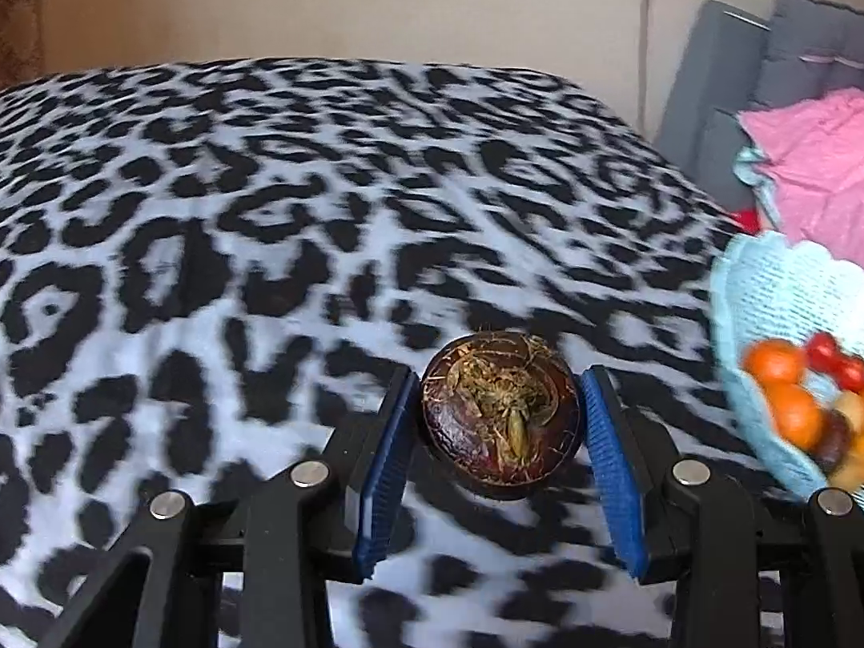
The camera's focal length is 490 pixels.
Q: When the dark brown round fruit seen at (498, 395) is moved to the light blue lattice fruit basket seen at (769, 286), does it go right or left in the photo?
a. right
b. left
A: a.
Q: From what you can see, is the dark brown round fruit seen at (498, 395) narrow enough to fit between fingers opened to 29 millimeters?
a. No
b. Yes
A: a.
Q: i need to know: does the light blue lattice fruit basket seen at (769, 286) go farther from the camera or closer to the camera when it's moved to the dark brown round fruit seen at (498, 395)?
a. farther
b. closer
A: b.
